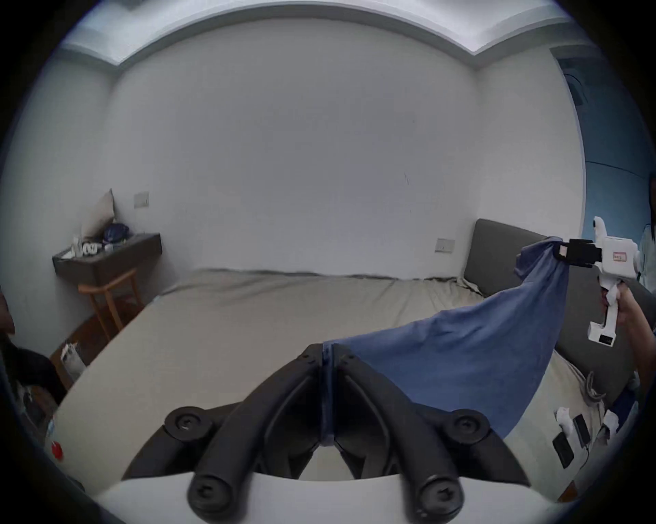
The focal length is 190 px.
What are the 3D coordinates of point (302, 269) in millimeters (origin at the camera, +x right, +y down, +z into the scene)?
(-163, 43, 1199)

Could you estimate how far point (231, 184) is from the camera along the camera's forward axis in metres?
0.982

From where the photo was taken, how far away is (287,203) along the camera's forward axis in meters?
1.057

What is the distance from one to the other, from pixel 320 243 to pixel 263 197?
43.6cm

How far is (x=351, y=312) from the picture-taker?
83.6cm

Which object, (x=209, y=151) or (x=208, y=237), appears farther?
(x=208, y=237)

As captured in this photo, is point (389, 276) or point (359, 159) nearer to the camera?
point (359, 159)

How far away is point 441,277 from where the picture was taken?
51.73 inches

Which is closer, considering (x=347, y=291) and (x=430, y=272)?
(x=347, y=291)

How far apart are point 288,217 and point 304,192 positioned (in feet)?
0.554

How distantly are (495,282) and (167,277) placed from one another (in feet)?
7.534

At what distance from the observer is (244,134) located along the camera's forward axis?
0.891m

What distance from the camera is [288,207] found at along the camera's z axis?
106.5 centimetres

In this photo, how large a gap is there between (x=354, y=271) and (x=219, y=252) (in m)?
0.872

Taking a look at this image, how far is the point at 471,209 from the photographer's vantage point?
115.4 centimetres

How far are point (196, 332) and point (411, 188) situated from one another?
133.2 cm

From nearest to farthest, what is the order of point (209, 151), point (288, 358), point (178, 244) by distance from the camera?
point (288, 358) < point (209, 151) < point (178, 244)

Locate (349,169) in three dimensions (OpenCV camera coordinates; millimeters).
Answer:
(117, -531, 1023)

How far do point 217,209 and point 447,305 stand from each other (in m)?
1.443

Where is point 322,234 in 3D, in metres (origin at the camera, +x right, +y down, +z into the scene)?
(-0.038, -0.165, 1.136)

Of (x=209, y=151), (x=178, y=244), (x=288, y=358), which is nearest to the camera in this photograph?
(x=288, y=358)

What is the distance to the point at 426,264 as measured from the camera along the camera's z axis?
127.1cm

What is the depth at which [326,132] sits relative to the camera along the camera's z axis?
0.936 m
